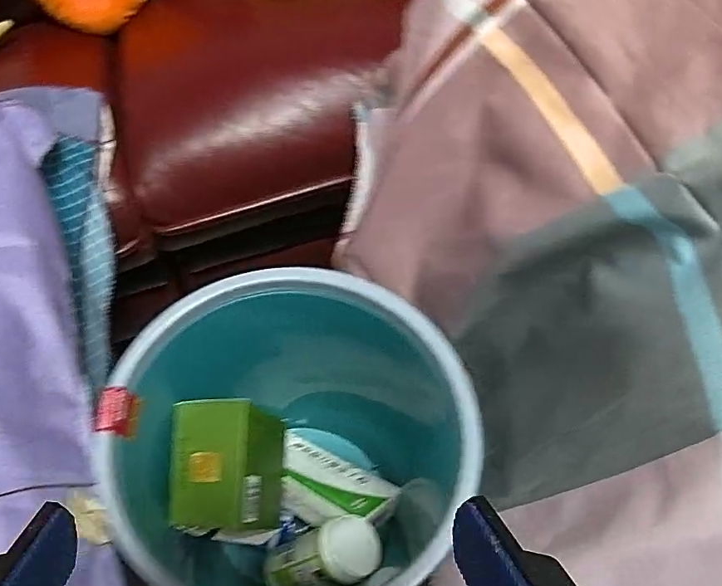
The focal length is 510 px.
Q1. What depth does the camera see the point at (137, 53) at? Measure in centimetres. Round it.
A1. Around 56 cm

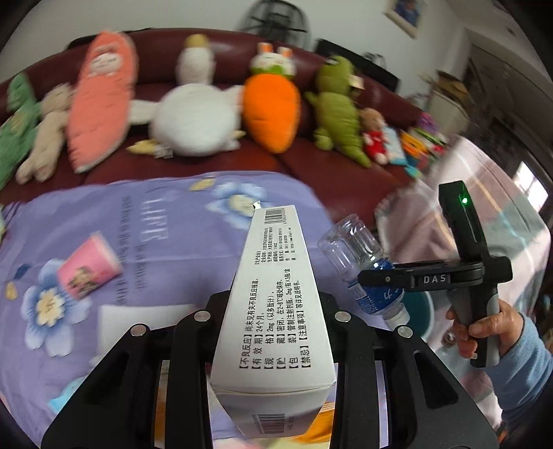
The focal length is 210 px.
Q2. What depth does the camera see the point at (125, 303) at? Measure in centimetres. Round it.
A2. Around 23 cm

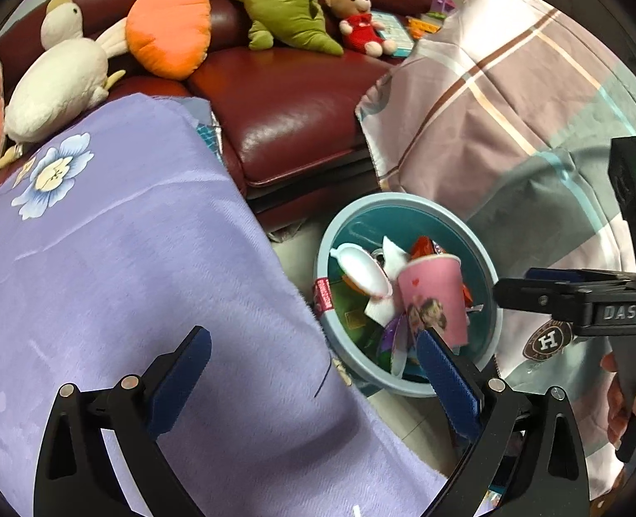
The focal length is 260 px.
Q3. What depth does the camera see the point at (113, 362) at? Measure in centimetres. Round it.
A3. Around 11 cm

